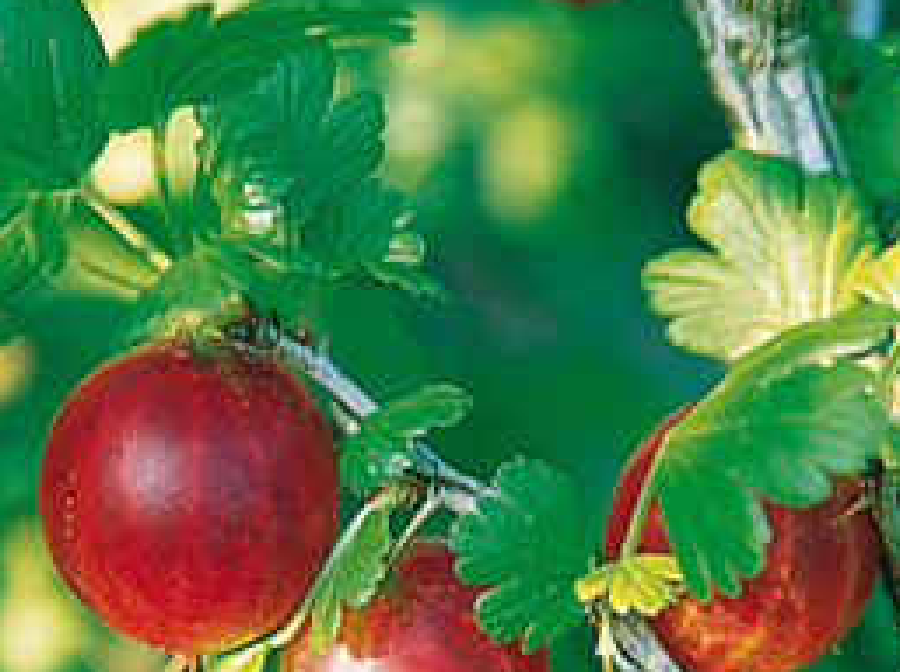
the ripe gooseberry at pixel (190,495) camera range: 6.4 inches.
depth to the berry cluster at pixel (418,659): 6.7 inches.
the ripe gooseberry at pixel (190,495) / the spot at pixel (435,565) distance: 0.8 inches.
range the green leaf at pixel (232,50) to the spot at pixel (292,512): 1.1 inches.
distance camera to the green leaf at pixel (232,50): 6.5 inches.
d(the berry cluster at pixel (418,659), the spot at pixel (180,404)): 0.9 inches.
